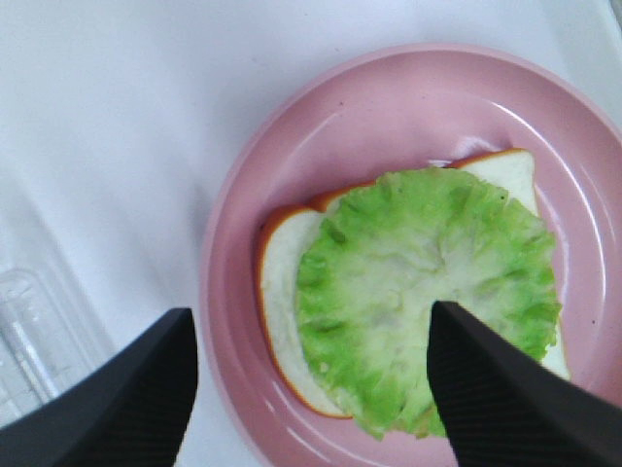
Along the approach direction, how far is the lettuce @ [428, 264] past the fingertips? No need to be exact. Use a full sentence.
To be level with the lettuce @ [428, 264], the gripper must still advance 3 inches.
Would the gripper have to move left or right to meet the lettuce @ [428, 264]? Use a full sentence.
Relative to my fingers, the lettuce @ [428, 264] is on my right.
